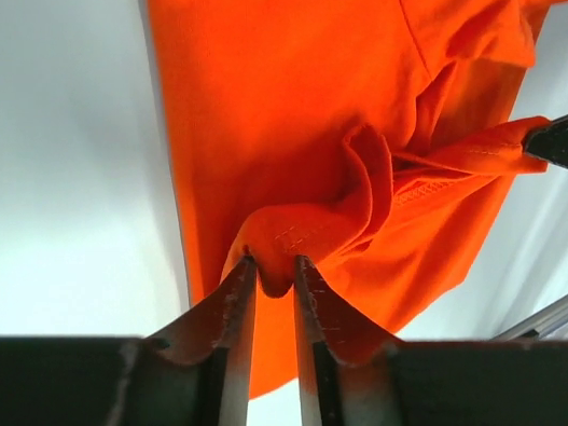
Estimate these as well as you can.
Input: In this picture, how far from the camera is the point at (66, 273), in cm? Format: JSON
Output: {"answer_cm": 17.2}
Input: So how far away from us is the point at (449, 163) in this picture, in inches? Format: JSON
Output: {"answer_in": 8.6}
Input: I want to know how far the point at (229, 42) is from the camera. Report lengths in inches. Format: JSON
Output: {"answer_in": 6.0}
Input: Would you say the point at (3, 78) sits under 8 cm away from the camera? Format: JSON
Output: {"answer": false}
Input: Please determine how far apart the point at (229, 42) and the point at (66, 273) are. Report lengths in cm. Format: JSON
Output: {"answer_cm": 11.3}
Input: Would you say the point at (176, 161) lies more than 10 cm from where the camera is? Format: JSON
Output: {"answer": true}
